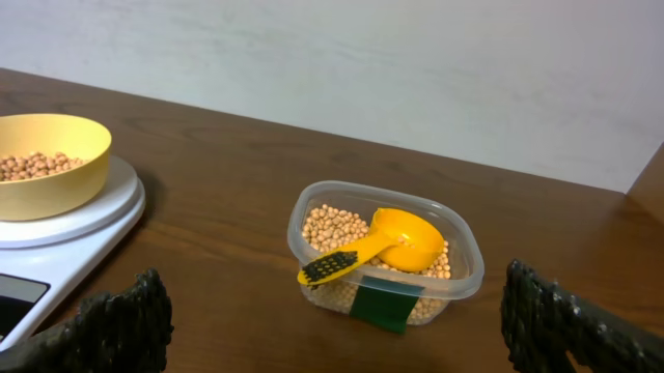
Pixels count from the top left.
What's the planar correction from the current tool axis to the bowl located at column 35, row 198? 21.7 cm left; 4.0 cm down
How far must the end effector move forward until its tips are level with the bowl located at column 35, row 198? ~14.6 cm
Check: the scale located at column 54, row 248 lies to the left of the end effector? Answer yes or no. Yes
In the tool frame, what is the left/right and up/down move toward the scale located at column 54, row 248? 21.9 cm left; 8.4 cm down
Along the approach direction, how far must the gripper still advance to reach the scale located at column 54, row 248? ~14.6 cm
